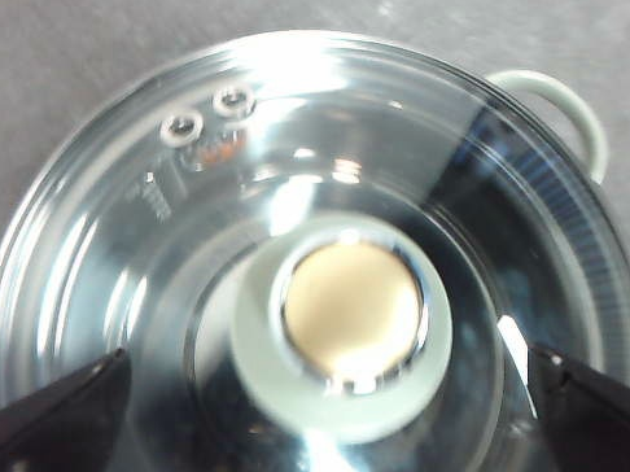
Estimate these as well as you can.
How far should the end effector advance along its axis to be level with the lid at column 338, row 348? Reply in plain English.
Answer: The lid at column 338, row 348: 2.8 centimeters.
Is the arm lined up on the lid at column 338, row 348, give or take 2.9 centimeters? Reply YES or NO.
Answer: YES.
